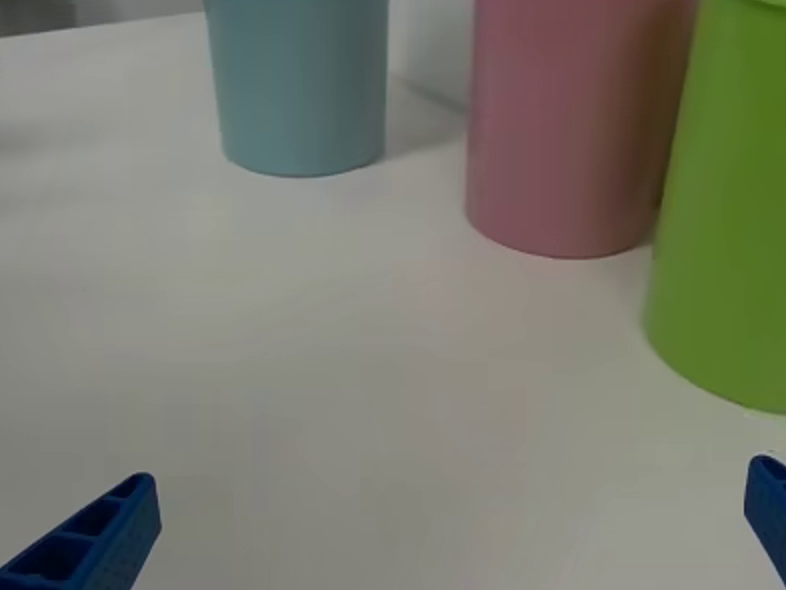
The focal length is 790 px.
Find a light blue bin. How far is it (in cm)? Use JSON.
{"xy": [297, 1], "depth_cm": 59.4}
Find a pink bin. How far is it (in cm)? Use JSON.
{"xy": [581, 53], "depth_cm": 49.9}
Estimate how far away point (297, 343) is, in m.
0.48
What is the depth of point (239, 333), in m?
0.48
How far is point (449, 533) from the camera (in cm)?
36.0
